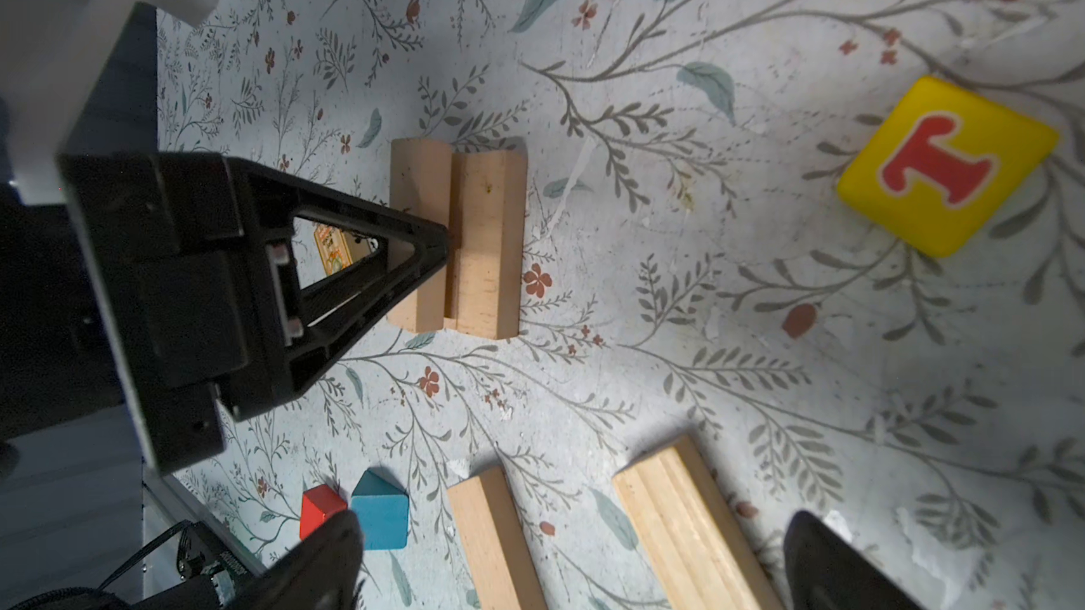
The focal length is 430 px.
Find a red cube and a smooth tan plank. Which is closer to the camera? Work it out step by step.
Red cube: at (323, 501), depth: about 27.2 cm
Smooth tan plank: at (729, 607), depth: about 13.0 cm
Comparison: 13.0 < 27.2
Closer: smooth tan plank
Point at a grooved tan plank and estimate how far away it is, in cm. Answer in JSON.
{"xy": [420, 168], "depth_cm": 17.4}
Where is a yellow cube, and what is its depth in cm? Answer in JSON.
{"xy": [953, 150], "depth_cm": 9.5}
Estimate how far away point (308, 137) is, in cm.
29.3
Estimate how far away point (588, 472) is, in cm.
17.3
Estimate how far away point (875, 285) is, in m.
0.119
